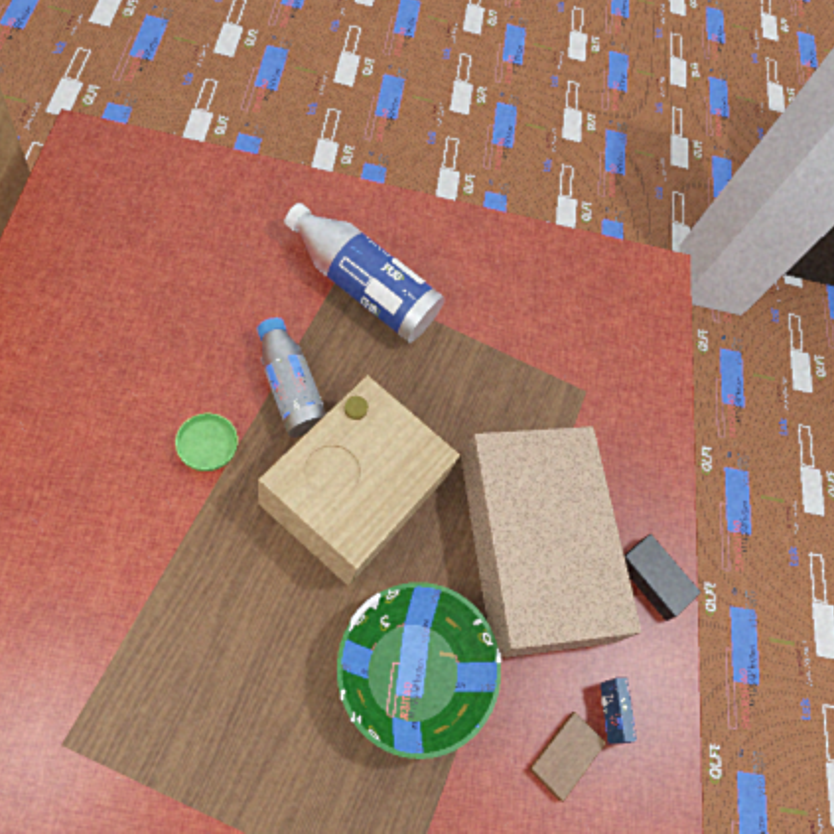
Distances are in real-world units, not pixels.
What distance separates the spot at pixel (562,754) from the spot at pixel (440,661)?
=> About 5.6 inches
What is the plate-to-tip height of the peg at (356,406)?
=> About 0.3 inches
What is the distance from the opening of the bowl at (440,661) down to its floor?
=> About 1.6 inches
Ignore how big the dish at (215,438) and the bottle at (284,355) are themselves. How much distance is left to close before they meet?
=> About 1.9 inches
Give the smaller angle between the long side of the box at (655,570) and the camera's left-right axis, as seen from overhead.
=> About 51 deg
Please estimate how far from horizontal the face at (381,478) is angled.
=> About 0 deg
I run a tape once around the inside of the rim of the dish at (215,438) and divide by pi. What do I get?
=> About 2.3 inches
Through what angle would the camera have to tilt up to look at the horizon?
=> About 65 deg
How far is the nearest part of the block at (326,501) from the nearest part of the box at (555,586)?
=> About 0.8 inches
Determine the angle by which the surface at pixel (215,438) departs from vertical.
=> About 90 deg
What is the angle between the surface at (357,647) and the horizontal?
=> About 54 deg
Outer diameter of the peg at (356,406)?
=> About 0.9 inches
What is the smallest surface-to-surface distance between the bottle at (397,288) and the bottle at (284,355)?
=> About 3.0 inches
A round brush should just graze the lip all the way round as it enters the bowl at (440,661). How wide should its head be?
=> About 5.7 inches
